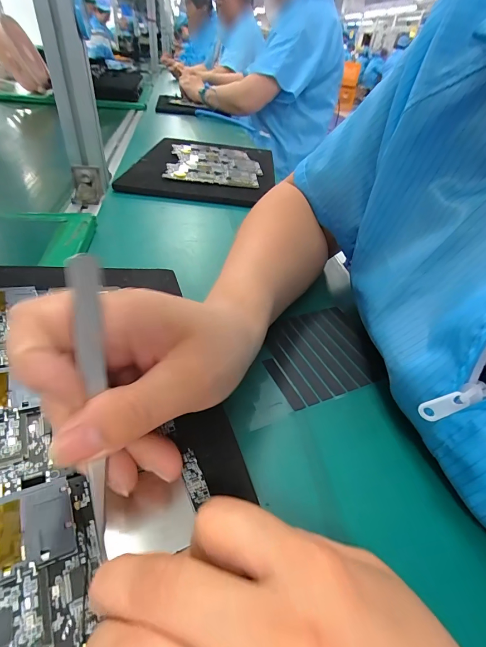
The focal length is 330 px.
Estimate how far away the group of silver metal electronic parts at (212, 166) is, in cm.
64.2
